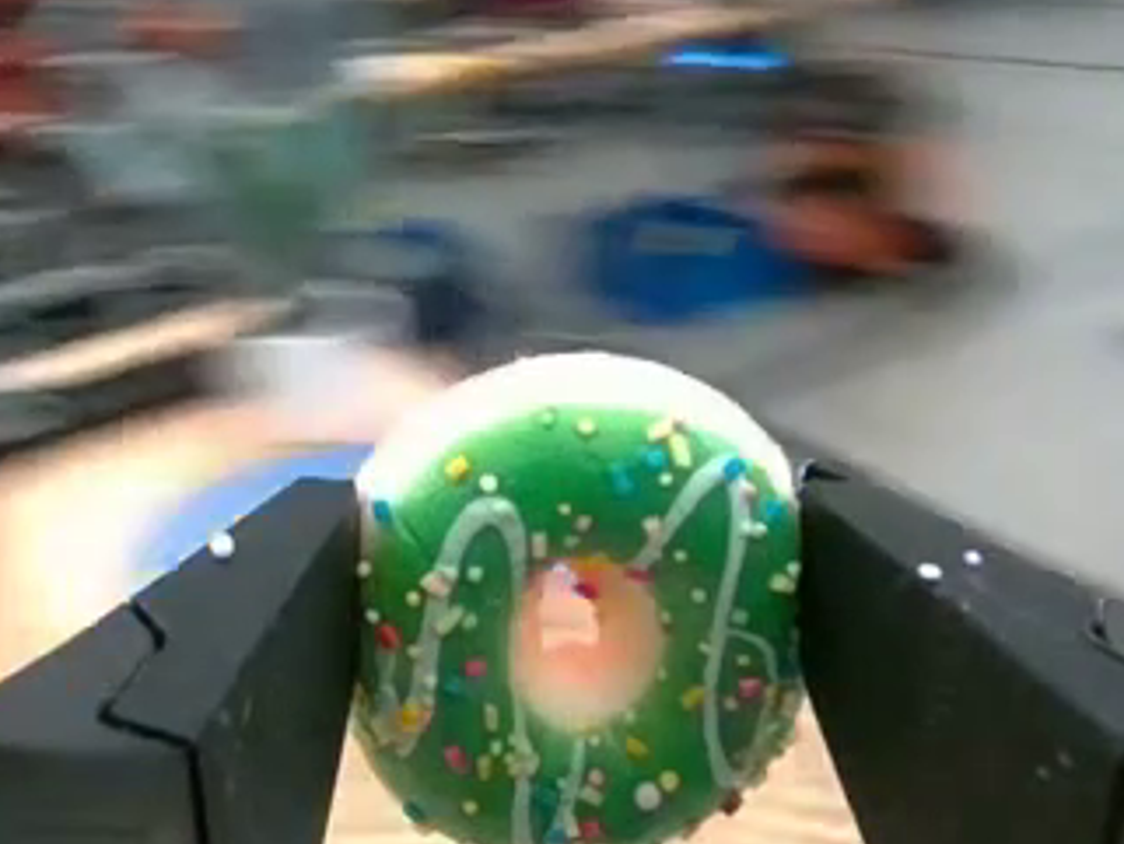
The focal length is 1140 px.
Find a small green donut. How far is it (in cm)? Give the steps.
Pixel: (579, 485)
Edges: (365, 612), (793, 612)
Span in the image = 793 − 365 = 428 px
Physical span ≈ 3.6 cm
Distance from the camera = focal length × physical span / span in the image = 1140 × 3.6 / 428 = 9.6 cm
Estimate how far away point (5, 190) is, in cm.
225.7
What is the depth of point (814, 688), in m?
0.10
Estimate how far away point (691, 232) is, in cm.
306.3
